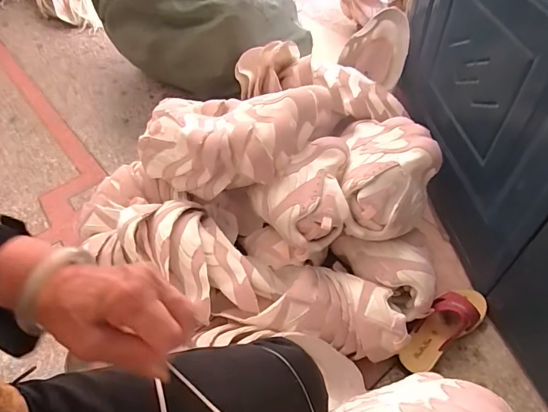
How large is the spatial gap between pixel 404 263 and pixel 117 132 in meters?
0.923

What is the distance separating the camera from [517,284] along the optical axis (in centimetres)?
72.8

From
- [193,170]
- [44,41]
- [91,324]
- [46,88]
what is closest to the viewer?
[91,324]

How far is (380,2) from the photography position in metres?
1.326

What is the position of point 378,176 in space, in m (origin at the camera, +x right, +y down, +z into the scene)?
(0.191, -0.053, 0.740)

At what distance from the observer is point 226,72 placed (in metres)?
1.048

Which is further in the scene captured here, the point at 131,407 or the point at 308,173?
the point at 308,173

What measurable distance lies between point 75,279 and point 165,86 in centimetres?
116.2

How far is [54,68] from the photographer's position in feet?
4.964

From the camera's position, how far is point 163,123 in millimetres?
837

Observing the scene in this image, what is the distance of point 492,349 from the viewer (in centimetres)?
78.9

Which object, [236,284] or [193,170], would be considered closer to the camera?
[236,284]

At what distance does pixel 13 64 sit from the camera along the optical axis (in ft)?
4.839

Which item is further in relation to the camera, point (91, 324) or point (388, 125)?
point (388, 125)

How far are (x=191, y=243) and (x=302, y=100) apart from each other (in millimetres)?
337

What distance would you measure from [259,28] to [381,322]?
0.767 meters

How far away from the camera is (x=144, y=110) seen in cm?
133.9

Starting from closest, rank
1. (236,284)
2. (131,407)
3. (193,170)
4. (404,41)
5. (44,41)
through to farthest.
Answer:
(131,407)
(236,284)
(193,170)
(404,41)
(44,41)

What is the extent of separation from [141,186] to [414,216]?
0.585 meters

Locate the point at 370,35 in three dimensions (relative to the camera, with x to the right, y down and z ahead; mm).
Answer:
(242, -429, 1023)

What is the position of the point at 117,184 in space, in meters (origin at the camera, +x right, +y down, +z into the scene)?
(-0.351, -0.049, 0.914)

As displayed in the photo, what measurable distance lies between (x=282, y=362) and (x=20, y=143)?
1.212 meters

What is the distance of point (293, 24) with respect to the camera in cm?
119.3
